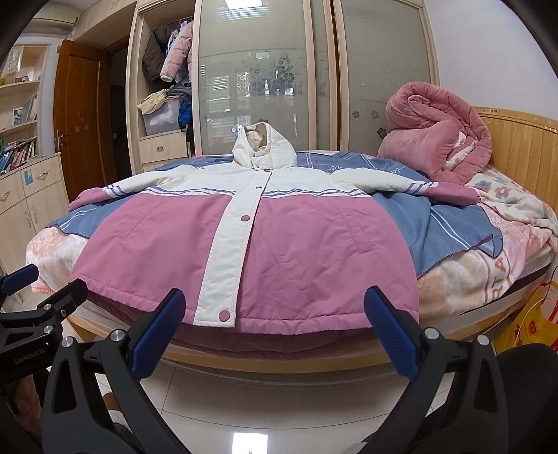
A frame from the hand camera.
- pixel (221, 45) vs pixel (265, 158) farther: pixel (221, 45)
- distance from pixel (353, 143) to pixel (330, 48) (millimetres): 714
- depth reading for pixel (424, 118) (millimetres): 762
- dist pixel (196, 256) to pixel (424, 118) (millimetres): 1120
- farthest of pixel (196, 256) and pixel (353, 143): pixel (353, 143)
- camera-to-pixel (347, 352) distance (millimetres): 259
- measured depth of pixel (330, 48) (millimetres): 1041
